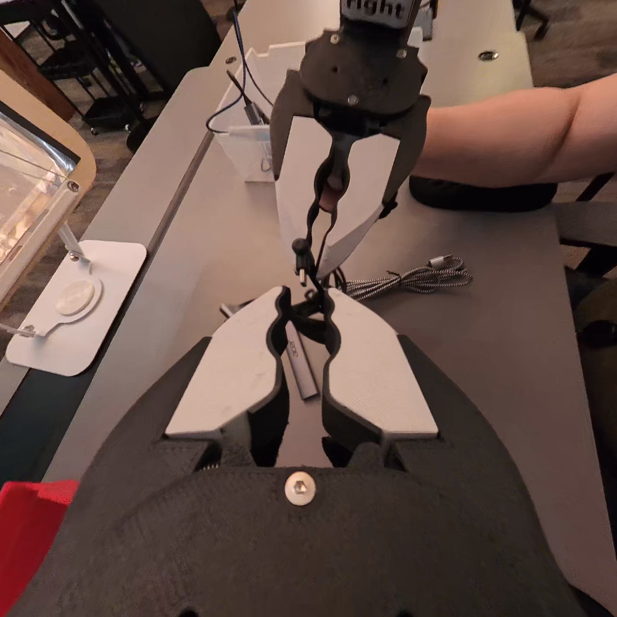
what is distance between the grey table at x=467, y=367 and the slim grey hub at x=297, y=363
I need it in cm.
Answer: approx. 19.1cm
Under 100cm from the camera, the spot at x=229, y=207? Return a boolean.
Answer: true
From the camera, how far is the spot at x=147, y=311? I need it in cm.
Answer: approx. 38.8cm
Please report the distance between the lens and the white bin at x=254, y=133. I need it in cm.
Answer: approx. 37.0cm
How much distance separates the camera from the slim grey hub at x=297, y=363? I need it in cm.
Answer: approx. 31.3cm
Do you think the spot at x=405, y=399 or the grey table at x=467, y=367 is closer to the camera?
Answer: the spot at x=405, y=399
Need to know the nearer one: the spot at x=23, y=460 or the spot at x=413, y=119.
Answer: the spot at x=413, y=119
